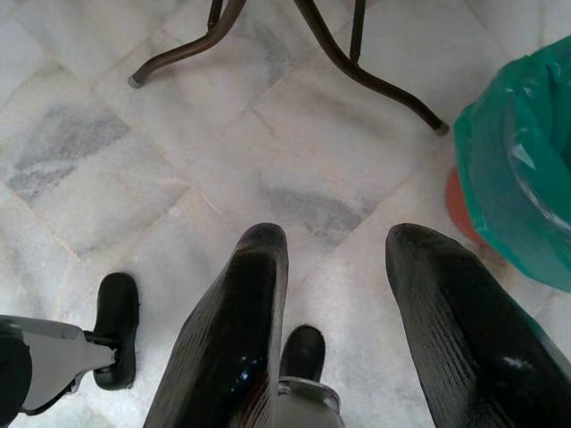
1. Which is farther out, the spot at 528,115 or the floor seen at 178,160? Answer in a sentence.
It would be the floor seen at 178,160.
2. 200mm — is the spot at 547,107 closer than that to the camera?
No.
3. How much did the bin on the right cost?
I can't tell the bin's price from a photo.
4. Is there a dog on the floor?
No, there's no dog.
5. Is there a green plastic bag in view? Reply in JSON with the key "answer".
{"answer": "yes"}
